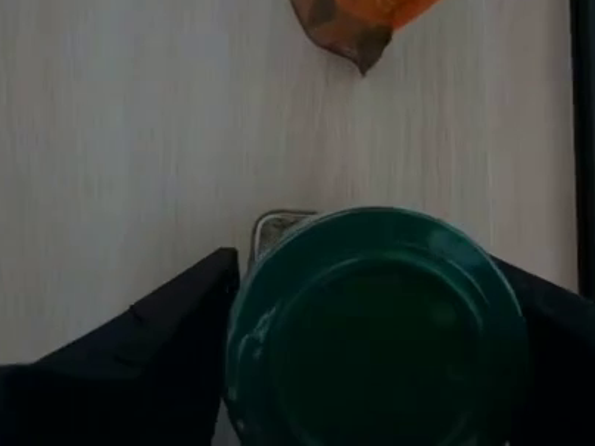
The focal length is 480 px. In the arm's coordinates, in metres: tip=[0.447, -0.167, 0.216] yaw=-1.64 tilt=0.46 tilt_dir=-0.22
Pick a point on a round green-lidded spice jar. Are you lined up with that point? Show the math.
Round green-lidded spice jar: pixel (376, 328)
Where the gripper would land: (349, 264)
Offset right in the image ~ -0.003 m
Offset up in the image ~ -0.007 m
Image right, in the arm's axes = (cos(yaw), sin(yaw)) = (cos(-1.64), sin(-1.64)) = (-0.069, -0.998)
Image up, in the arm's axes = (-sin(yaw), cos(yaw)) = (0.998, -0.069)
Move = offset right * image right + offset up * image up = -0.003 * (-0.069, -0.998) + (-0.007) * (0.998, -0.069) = (-0.007, 0.003) m
Target = tip + move = (0.447, -0.167) + (-0.007, 0.003) = (0.440, -0.164) m
Distance to move = sqrt((-0.007)**2 + 0.003**2) = 0.008 m
Lined up (within 0.02 m)? 0.008 < 0.02, so yes
